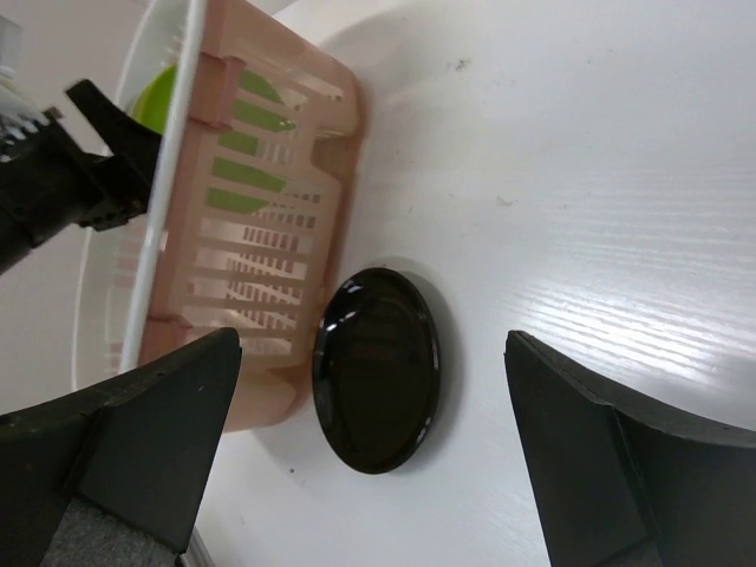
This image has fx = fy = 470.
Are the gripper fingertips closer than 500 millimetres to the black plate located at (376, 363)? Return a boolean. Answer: True
